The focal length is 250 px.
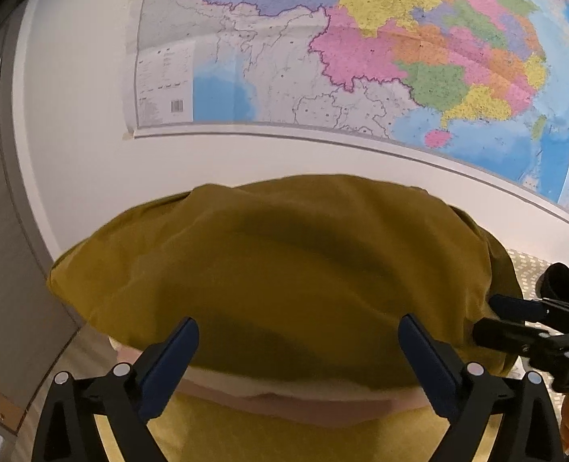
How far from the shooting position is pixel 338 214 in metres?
0.17

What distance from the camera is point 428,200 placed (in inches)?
7.05

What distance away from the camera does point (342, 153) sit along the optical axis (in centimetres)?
32.6

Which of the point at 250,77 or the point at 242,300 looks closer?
the point at 242,300

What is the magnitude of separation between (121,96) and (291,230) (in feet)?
1.49

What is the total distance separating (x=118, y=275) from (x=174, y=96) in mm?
306

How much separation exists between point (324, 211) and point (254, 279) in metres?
0.07

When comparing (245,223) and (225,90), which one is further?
(225,90)

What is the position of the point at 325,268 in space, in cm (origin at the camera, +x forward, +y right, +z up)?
(14.7, 2.5, -2.3)

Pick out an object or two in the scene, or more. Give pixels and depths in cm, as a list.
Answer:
- large olive-yellow garment (289, 269): 15.1 cm
- large coloured map (377, 53): 23.7 cm

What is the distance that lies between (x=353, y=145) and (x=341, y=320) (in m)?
0.26

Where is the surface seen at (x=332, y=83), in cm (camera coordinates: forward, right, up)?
(27.7, 6.0, 19.5)

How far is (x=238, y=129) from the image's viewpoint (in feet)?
1.13

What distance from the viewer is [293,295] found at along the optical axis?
5.47 inches

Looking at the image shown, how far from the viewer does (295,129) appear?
325mm

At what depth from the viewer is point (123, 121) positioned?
1.236 ft

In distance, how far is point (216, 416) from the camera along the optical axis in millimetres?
148

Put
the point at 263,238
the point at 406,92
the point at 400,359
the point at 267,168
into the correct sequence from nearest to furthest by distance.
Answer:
the point at 400,359 → the point at 263,238 → the point at 406,92 → the point at 267,168
